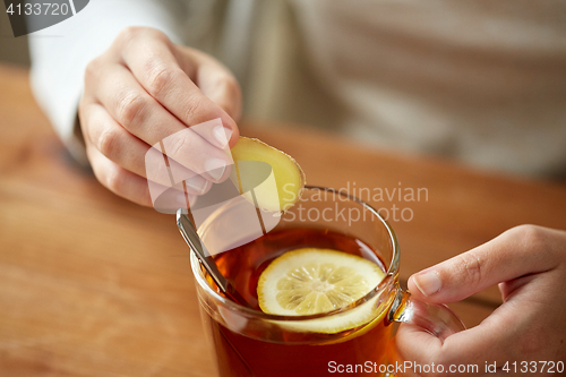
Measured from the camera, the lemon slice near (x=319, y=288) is thirty-two centimetres away.
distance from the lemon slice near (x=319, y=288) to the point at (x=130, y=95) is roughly twelve centimetres
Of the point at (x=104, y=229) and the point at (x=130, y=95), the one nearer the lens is the point at (x=130, y=95).
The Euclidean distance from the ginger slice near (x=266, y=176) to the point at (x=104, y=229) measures nineteen centimetres.
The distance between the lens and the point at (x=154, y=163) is thirty-two centimetres.
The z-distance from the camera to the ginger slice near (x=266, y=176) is thirty centimetres.
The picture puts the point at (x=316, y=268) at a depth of thirty-three centimetres.
